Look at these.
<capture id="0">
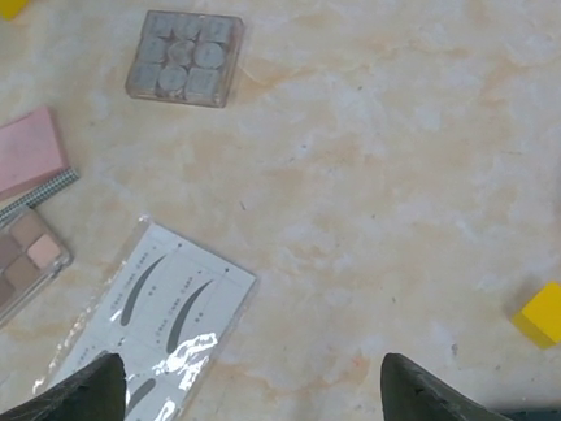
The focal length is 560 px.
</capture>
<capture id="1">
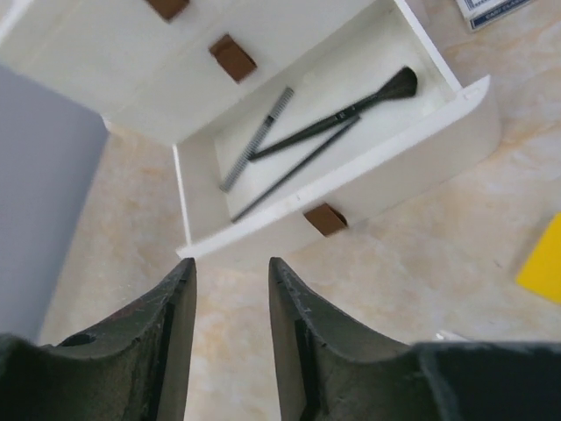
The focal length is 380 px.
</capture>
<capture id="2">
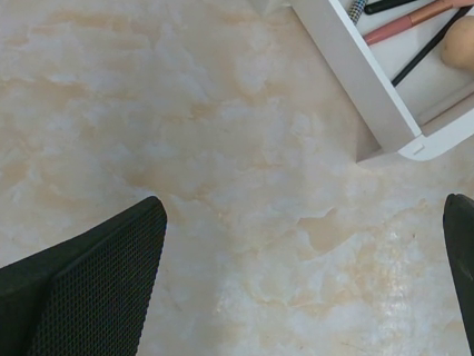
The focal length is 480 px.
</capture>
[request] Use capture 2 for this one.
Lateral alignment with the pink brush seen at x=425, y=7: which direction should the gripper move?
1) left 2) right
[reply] 2
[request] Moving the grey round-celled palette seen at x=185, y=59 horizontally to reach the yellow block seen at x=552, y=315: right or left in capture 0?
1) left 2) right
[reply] 2
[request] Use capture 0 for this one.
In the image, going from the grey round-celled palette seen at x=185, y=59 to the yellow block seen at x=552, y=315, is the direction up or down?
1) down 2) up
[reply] 1
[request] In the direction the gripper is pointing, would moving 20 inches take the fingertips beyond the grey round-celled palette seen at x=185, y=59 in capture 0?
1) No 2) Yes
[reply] 2
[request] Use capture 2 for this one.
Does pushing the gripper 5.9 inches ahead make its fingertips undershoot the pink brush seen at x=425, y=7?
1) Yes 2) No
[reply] 1
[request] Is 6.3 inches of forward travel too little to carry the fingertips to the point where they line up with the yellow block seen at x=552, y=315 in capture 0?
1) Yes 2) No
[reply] 2
